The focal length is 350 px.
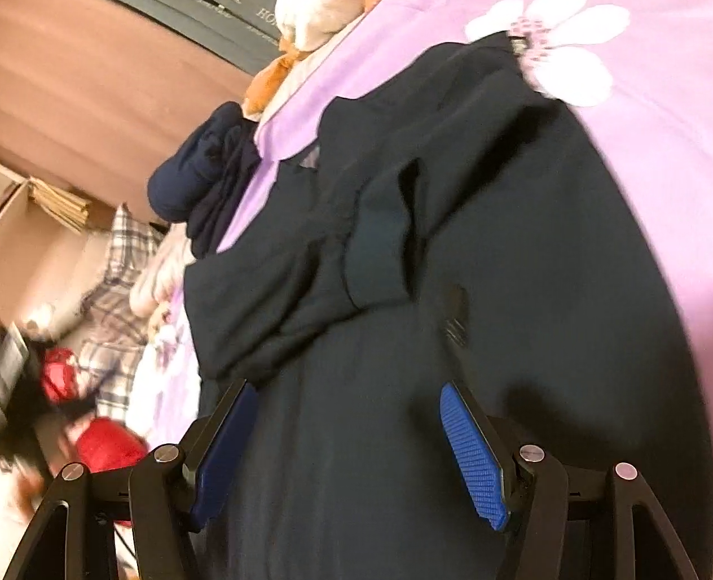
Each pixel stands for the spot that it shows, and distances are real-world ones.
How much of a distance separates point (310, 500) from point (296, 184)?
40.4 centimetres

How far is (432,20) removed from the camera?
39.9 cm

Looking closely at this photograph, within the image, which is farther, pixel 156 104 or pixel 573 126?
pixel 156 104

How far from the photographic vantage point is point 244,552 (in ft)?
0.772

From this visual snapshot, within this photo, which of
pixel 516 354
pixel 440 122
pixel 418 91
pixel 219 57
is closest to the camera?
pixel 516 354

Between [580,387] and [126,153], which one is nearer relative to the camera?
[580,387]

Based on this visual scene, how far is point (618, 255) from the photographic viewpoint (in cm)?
12.2

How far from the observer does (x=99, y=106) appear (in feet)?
3.504

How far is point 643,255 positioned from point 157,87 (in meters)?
1.613

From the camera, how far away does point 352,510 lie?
0.574 ft

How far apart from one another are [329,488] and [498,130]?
0.804 ft

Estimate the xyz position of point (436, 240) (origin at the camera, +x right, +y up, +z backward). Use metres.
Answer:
(0.052, 0.032, -0.219)

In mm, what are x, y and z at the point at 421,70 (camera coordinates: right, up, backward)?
(71, 237, -317)

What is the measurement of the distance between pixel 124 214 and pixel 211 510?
5.372ft

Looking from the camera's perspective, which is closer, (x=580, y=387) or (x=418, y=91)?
(x=580, y=387)

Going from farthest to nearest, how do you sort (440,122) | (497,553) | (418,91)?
(418,91)
(440,122)
(497,553)

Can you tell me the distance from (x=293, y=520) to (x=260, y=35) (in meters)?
1.453

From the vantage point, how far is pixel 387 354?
0.212 m

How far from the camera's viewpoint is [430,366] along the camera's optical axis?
181 mm

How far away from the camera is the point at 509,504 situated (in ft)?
0.199

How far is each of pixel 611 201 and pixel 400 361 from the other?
0.483ft

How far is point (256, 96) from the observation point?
33.43 inches

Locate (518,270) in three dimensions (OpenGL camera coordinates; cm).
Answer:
(8.2, 1.0, -16.2)
